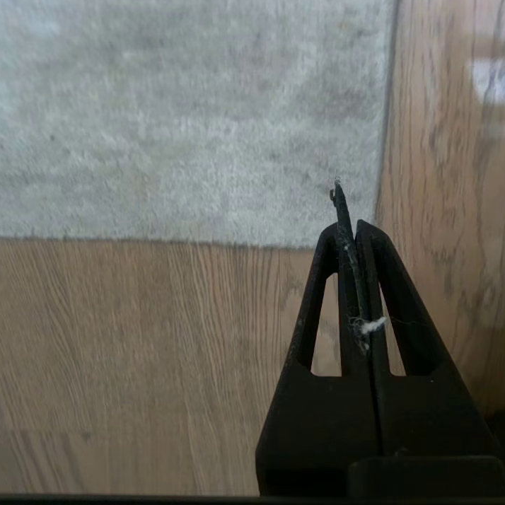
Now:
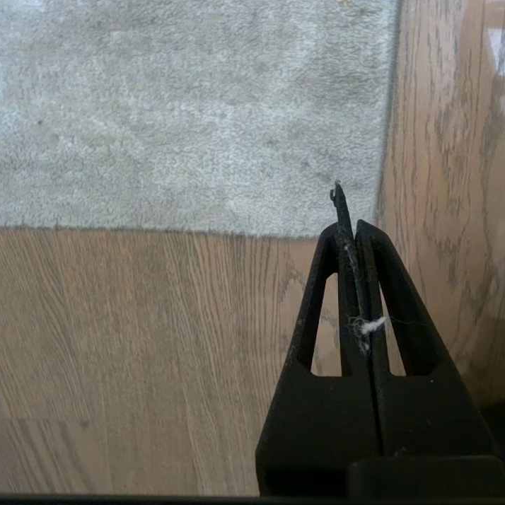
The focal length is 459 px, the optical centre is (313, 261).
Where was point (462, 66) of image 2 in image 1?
[455, 83]
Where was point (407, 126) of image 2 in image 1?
[402, 141]
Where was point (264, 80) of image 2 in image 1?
[267, 98]
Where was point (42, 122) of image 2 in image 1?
[54, 137]
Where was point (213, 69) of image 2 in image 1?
[219, 87]
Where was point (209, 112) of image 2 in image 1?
[214, 127]
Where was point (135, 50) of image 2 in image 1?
[145, 69]
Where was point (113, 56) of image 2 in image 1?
[124, 74]
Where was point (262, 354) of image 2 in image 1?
[263, 364]
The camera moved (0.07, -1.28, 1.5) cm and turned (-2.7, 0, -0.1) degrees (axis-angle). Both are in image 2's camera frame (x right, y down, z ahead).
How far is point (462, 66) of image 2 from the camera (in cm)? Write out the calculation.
Same point in image 1: (455, 83)
Lens distortion: small
Without the rotation = (455, 83) rotated by (2.7, 0, 0.1) degrees = (458, 58)
Shift in y = 58 - 66 = -8 px, too small to triangulate
Estimated depth ≈ 42.2 cm
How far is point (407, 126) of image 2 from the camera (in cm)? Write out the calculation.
Same point in image 1: (402, 141)
Lens distortion: small
Without the rotation = (402, 141) rotated by (2.7, 0, 0.1) degrees = (403, 118)
Shift in y = 118 - 126 = -8 px, too small to triangulate
Estimated depth ≈ 44.7 cm
